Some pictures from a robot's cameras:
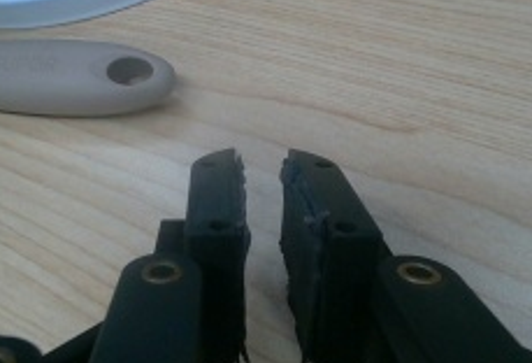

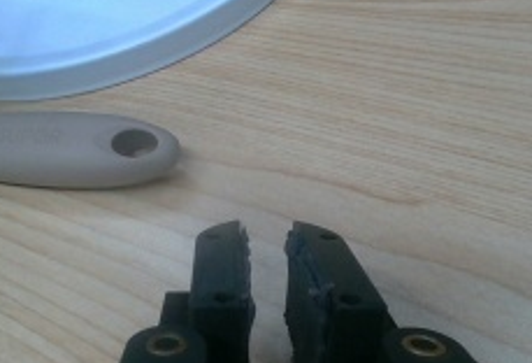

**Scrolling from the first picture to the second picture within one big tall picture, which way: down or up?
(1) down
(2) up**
2

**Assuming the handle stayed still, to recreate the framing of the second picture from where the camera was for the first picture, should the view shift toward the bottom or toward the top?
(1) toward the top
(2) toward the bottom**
1

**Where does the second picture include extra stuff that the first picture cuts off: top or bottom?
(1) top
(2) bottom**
1

